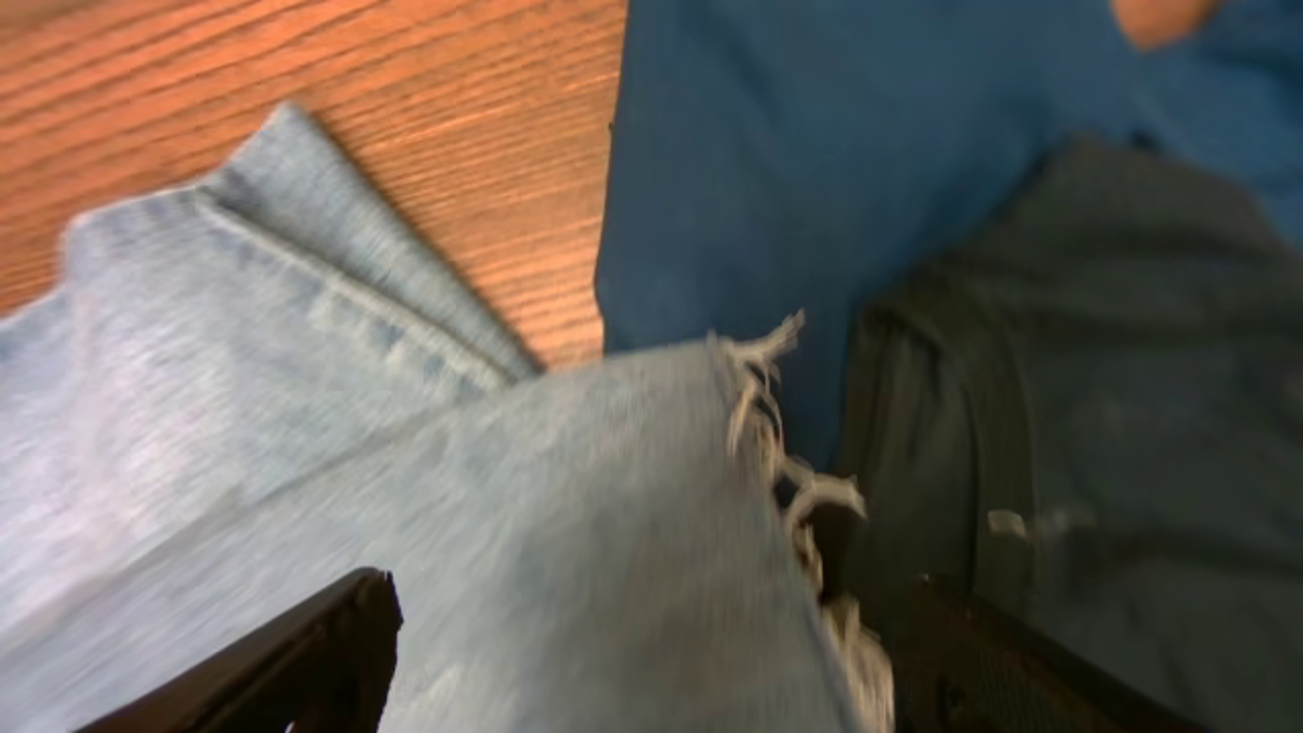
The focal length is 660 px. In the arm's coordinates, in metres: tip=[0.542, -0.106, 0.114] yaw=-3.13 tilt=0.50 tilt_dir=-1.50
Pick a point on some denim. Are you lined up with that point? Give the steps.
Denim: at (288, 420)
Where the gripper would land: (656, 518)
Error right in the image ≈ -0.123 m
Error up in the image ≈ 0.024 m
Image right, in the arm's axes = (cos(yaw), sin(yaw)) = (cos(-3.13), sin(-3.13)) = (-1.000, -0.012)
Image up, in the arm's axes = (-sin(yaw), cos(yaw)) = (0.012, -1.000)
Move = error right * image right + error up * image up = -0.123 * (-1.000, -0.012) + 0.024 * (0.012, -1.000) = (0.123, -0.023) m
New position = tip + move = (0.542, -0.106) + (0.123, -0.023) = (0.665, -0.129) m
Length of the move = sqrt(0.123^2 + (-0.023)^2) = 0.125 m
Lined up (within 0.02 m)? 0.125 >= 0.02, so no
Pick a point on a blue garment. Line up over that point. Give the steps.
Blue garment: at (839, 123)
Where the gripper would land: (656, 518)
Error right in the image ≈ 0.052 m
Error up in the image ≈ 0.111 m
Image right, in the arm's axes = (cos(yaw), sin(yaw)) = (cos(-3.13), sin(-3.13)) = (-1.000, -0.012)
Image up, in the arm's axes = (-sin(yaw), cos(yaw)) = (0.012, -1.000)
Move = error right * image right + error up * image up = 0.052 * (-1.000, -0.012) + 0.111 * (0.012, -1.000) = (-0.051, -0.112) m
New position = tip + move = (0.542, -0.106) + (-0.051, -0.112) = (0.491, -0.218) m
Length of the move = sqrt((-0.051)^2 + (-0.112)^2) = 0.123 m
Lined up already (within 0.02 m)? 0.123 >= 0.02, so no
